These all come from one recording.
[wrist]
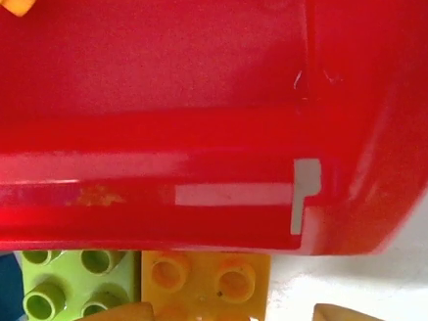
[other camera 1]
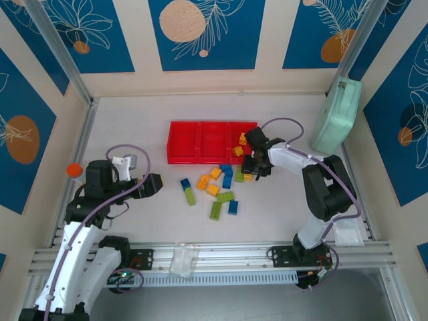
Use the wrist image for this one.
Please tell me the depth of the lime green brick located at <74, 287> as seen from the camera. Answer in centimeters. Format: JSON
{"estimate_cm": 10.0}
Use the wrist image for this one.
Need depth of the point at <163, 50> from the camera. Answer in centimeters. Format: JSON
{"estimate_cm": 9.9}
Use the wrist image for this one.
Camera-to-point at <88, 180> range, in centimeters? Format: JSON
{"estimate_cm": 6.8}
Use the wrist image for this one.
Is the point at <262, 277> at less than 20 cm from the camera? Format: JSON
{"estimate": true}
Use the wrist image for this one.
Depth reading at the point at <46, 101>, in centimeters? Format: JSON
{"estimate_cm": 10.9}
